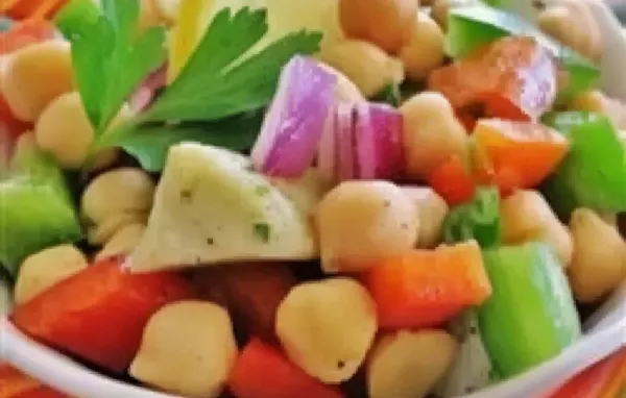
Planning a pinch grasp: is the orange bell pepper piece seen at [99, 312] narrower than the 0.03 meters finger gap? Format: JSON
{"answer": true}
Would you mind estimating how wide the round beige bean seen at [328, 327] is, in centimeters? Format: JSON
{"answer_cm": 1.1}
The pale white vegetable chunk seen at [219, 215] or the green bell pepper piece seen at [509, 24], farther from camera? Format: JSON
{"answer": "green bell pepper piece"}
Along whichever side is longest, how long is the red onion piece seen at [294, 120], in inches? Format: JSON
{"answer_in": 0.6}
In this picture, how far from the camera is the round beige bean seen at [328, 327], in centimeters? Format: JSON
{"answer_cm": 19.5}
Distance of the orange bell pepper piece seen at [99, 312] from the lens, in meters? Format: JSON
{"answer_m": 0.201}
